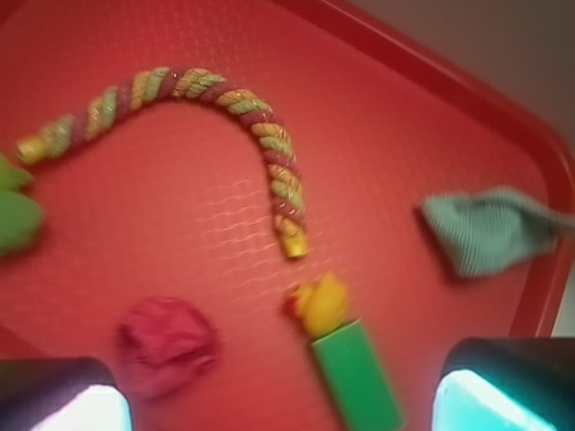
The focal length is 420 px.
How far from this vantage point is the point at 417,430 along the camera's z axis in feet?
0.751

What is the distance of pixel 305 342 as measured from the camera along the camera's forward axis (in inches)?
9.10

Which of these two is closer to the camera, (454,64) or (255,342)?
(255,342)

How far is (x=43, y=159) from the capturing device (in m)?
0.233

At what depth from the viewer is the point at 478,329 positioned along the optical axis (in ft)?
0.829

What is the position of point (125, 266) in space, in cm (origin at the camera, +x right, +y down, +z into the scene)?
(-8.8, 2.8, 22.4)

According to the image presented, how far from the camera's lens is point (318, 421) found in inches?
8.66

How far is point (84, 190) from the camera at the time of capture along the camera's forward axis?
9.15 inches

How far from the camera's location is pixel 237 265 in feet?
0.776

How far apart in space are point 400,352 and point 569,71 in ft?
0.670

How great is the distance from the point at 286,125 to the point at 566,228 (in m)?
0.175

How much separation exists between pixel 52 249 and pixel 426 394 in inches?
8.81

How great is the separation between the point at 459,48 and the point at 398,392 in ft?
0.732

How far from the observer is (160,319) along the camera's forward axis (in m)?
0.187

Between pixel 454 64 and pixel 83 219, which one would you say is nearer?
pixel 83 219

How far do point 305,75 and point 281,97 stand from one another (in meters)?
0.025

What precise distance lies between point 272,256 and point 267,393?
0.075 m

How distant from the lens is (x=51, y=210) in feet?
0.740

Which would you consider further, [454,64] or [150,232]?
[454,64]

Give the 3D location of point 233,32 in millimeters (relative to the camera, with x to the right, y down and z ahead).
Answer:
(-36, -124, 282)

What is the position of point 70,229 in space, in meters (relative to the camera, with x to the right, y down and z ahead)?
(-0.120, 0.008, 0.225)
